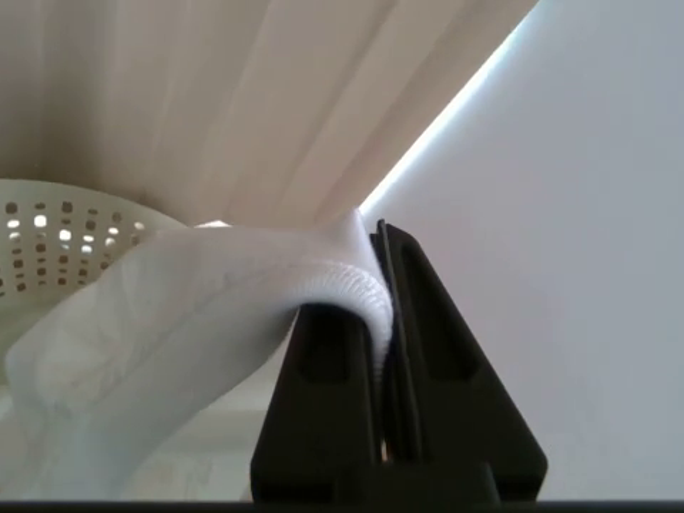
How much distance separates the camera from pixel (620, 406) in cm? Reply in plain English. Pixel (620, 406) lies at roughly 68.4 centimeters from the camera.
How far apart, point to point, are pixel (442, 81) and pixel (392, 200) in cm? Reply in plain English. Going straight from pixel (442, 81) to pixel (392, 200) covers 30.6 centimeters.
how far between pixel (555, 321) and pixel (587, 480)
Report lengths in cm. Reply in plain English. Taking depth into account, pixel (555, 321) and pixel (587, 480) are 24.9 centimeters apart.
